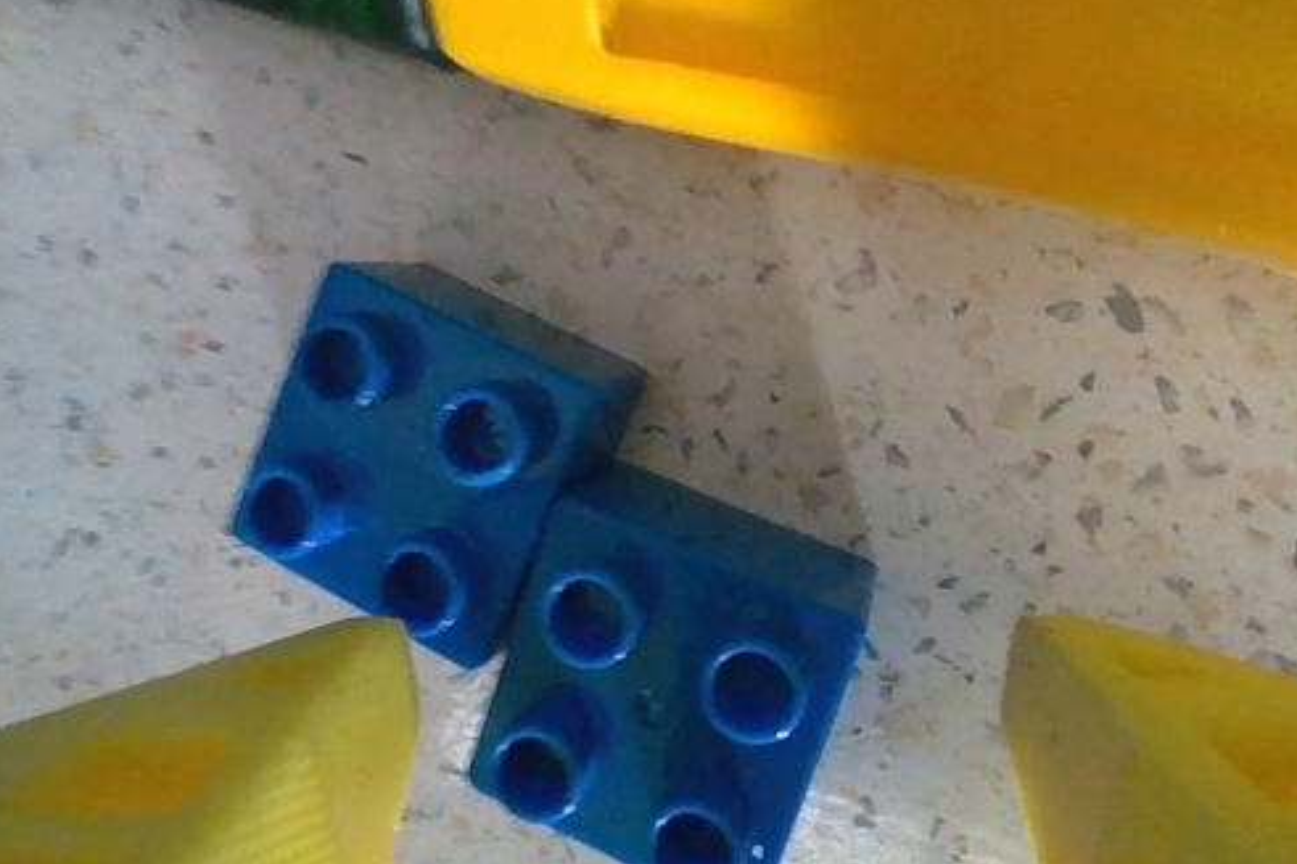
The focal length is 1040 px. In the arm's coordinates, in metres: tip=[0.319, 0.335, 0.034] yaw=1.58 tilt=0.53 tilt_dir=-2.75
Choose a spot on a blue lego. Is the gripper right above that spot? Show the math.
Blue lego: pixel (434, 421)
Where the gripper would land: (711, 667)
Error right in the image ~ -0.028 m
Error up in the image ~ 0.022 m
Image right, in the arm's axes = (cos(yaw), sin(yaw)) = (cos(1.58), sin(1.58)) = (-0.009, 1.000)
Image up, in the arm's axes = (-sin(yaw), cos(yaw)) = (-1.000, -0.009)
Move = error right * image right + error up * image up = -0.028 * (-0.009, 1.000) + 0.022 * (-1.000, -0.009) = (-0.022, -0.028) m
Target = tip + move = (0.319, 0.335) + (-0.022, -0.028) = (0.297, 0.307) m
Distance to move = sqrt((-0.022)**2 + (-0.028)**2) = 0.036 m
Lined up (within 0.02 m)? 0.036 >= 0.02, so no
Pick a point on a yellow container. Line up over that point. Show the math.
Yellow container: pixel (1245, 27)
Where the gripper would land: (711, 667)
Error right in the image ~ 0.039 m
Error up in the image ~ 0.050 m
Image right, in the arm's axes = (cos(yaw), sin(yaw)) = (cos(1.58), sin(1.58)) = (-0.009, 1.000)
Image up, in the arm's axes = (-sin(yaw), cos(yaw)) = (-1.000, -0.009)
Move = error right * image right + error up * image up = 0.039 * (-0.009, 1.000) + 0.050 * (-1.000, -0.009) = (-0.050, 0.039) m
Target = tip + move = (0.319, 0.335) + (-0.050, 0.039) = (0.269, 0.374) m
Distance to move = sqrt((-0.050)**2 + 0.039**2) = 0.063 m
Lined up before the move (within 0.02 m)? 0.063 >= 0.02, so no
